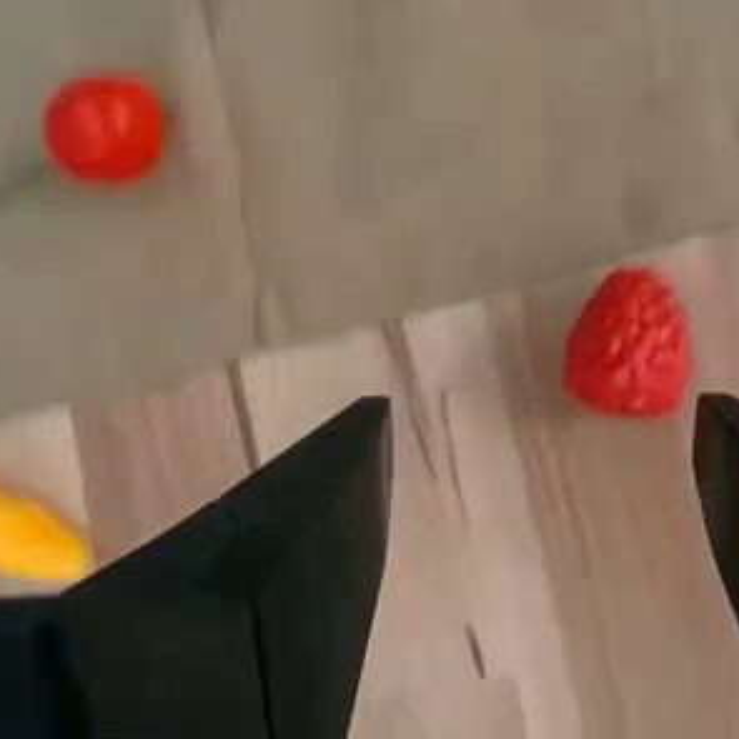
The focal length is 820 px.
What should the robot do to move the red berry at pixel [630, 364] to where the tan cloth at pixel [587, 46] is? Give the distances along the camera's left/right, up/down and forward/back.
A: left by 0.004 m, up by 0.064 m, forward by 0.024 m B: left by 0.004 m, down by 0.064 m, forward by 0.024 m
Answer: A
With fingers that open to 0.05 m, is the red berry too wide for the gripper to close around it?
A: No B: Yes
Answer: A
